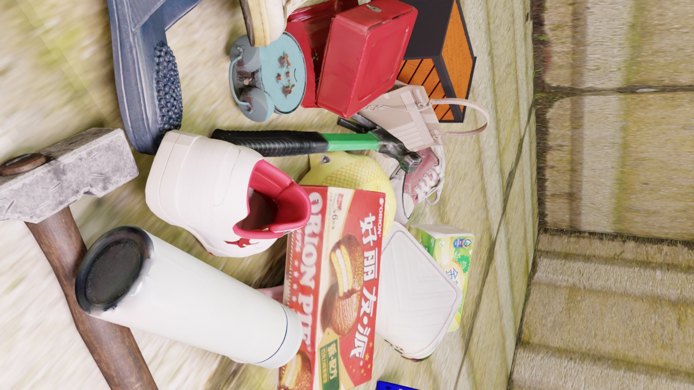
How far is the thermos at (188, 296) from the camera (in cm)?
42.7
